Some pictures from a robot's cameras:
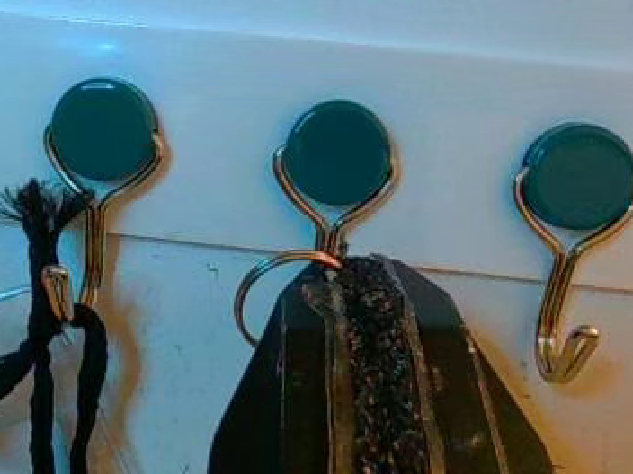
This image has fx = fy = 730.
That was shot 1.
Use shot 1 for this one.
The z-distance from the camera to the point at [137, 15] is 5.0 in.
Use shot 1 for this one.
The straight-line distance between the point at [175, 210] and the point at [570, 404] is 3.1 in.
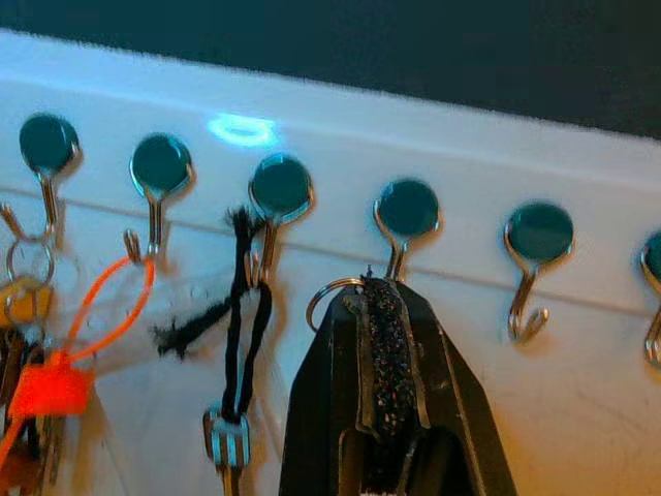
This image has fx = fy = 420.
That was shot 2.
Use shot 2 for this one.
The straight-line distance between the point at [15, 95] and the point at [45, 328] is 3.2 in.
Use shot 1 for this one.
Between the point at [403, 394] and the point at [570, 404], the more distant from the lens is the point at [570, 404].
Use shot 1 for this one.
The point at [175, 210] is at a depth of 5.1 in.
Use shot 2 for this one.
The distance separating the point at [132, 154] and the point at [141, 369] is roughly 2.9 in.
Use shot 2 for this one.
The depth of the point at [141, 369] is 5.5 in.
